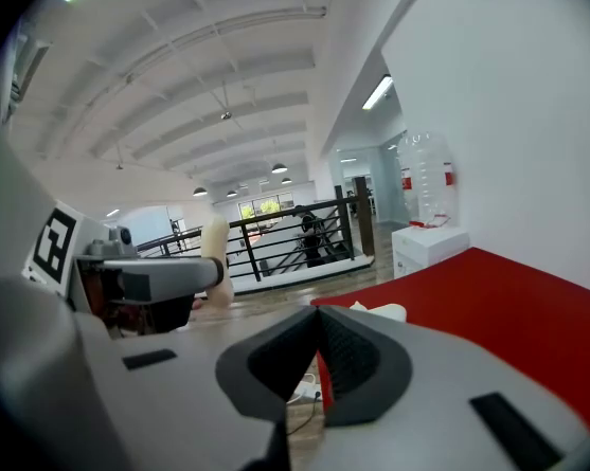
I want to know how far pixel x=371, y=121 is from the camera. Use m. Tell me briefly.
About 3.61 m.
camera to pixel x=198, y=145 distance pls
Use m. Tell me briefly.
About 4.31 m from the camera.
the depth at pixel x=410, y=257 in m? Answer in a sentence.
That's 0.64 m.
depth from camera for pixel x=357, y=260
Use m. Answer in a sentence.
The camera is 2.22 m from pixel x=357, y=260.
